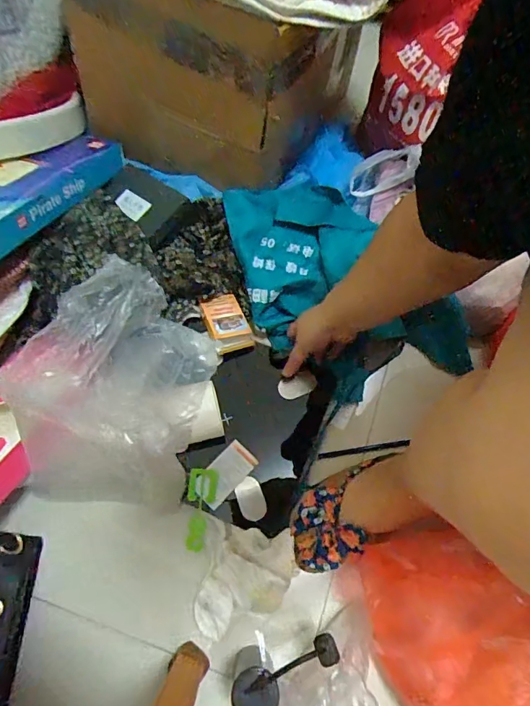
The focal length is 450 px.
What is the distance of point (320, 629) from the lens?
575 mm

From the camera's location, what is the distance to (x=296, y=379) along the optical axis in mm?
685

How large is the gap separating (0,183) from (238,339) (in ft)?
1.309

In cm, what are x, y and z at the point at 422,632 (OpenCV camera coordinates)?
(16.7, 29.6, 47.2)

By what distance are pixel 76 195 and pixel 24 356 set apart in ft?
0.896

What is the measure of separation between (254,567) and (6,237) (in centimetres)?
52.7

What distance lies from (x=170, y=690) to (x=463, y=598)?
1.035 feet

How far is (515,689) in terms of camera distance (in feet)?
1.379

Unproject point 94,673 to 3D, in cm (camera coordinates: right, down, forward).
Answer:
(-21.1, 39.5, 55.2)

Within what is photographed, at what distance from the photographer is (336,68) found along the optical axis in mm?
802

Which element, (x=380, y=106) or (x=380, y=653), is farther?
(x=380, y=106)

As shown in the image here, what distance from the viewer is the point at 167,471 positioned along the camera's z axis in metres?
0.562

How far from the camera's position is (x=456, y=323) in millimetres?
706

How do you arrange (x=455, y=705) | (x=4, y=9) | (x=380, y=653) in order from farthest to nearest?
(x=4, y=9)
(x=380, y=653)
(x=455, y=705)

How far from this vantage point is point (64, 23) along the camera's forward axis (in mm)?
719

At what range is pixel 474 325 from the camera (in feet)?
2.309

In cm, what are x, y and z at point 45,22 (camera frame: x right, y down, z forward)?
(-34.4, -51.7, 70.0)

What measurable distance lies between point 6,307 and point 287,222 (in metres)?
0.422

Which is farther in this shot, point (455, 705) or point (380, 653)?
point (380, 653)

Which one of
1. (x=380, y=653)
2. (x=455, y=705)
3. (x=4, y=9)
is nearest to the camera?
(x=455, y=705)

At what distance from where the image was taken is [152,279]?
63.6 cm

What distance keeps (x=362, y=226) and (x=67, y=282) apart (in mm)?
443
